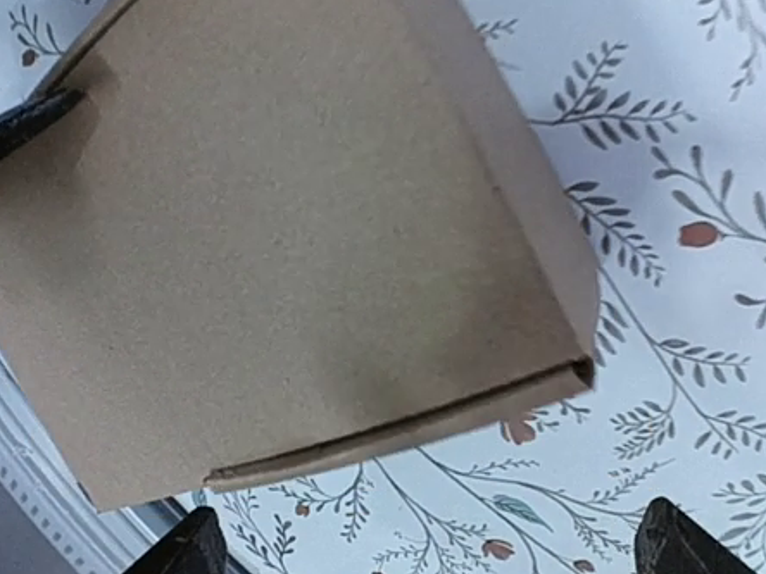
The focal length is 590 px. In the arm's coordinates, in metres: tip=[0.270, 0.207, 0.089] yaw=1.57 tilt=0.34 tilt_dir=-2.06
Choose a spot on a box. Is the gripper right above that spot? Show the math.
Box: pixel (295, 252)
Spot straight below the gripper: (511, 344)
Gap right in the picture: about -0.031 m
Gap up in the picture: about 0.045 m
Picture right, in the arm's axes = (cos(yaw), sin(yaw)) = (cos(1.57), sin(1.57)) = (0.001, 1.000)
Picture up, in the arm's axes = (-sin(yaw), cos(yaw)) = (-1.000, 0.001)
Move = gap right * picture right + gap up * picture up = -0.031 * (0.001, 1.000) + 0.045 * (-1.000, 0.001) = (-0.045, -0.031) m
Goal = tip + move = (0.270, 0.207) + (-0.045, -0.031) = (0.225, 0.176) m
Distance to move = sqrt((-0.045)^2 + (-0.031)^2) = 0.055 m
Lined up (within 0.02 m)? 0.055 >= 0.02, so no
